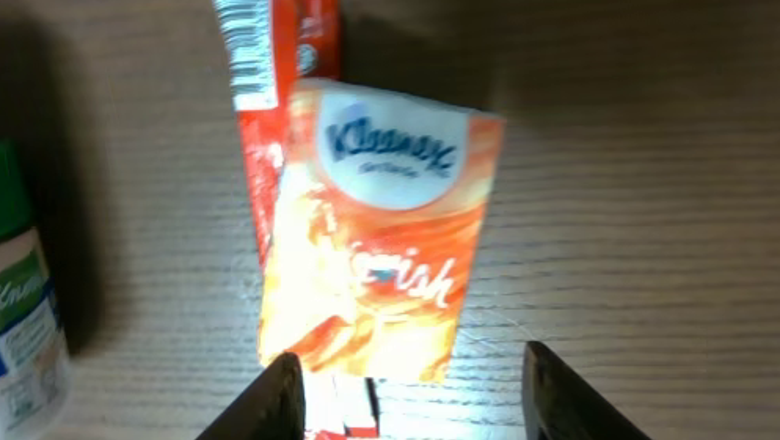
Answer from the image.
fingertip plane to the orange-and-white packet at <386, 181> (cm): 3.1
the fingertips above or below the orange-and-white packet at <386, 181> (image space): below
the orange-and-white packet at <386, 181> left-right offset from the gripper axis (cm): left by 0.3
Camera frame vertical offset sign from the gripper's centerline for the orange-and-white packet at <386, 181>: up
